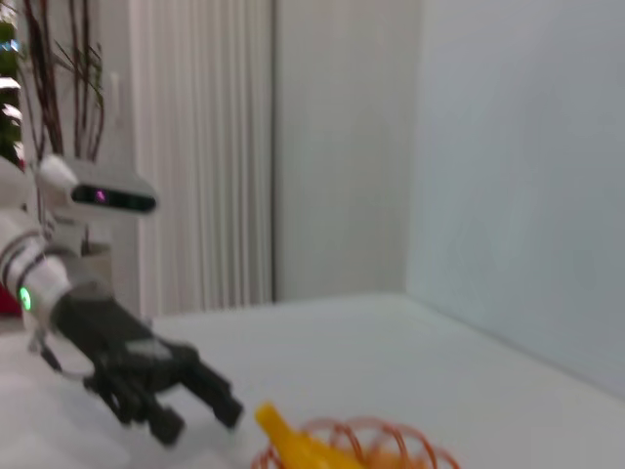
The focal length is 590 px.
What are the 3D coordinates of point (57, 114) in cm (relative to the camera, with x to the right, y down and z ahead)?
(-93.5, -43.3, 213.5)

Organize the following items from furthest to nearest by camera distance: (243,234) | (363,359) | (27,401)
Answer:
(243,234), (363,359), (27,401)

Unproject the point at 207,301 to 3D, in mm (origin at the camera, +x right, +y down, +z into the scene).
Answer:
(-385, 227, 2048)

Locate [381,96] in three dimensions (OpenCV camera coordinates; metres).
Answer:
(0.130, -0.290, 1.229)

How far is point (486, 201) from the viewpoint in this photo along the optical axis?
2.316 ft

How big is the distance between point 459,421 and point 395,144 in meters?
0.77

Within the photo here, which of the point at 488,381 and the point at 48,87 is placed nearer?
the point at 488,381

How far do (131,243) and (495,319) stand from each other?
59.25 inches

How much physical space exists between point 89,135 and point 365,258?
1282 mm

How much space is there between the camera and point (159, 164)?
1811 millimetres

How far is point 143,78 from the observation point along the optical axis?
66.88 inches

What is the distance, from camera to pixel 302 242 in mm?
1730

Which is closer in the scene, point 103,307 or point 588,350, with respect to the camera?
point 103,307

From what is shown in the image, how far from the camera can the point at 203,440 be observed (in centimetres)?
45.9

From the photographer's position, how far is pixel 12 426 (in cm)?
48.1

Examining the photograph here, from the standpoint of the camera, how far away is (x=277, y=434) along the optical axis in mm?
363

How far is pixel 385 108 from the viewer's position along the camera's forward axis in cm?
121.9

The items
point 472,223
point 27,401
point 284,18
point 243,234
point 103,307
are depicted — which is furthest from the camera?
point 243,234

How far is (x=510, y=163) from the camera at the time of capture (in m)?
0.67

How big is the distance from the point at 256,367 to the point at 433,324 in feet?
0.83

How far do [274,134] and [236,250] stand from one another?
0.42 m

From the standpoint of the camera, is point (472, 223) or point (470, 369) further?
point (472, 223)

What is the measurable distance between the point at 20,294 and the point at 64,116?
187.7 centimetres
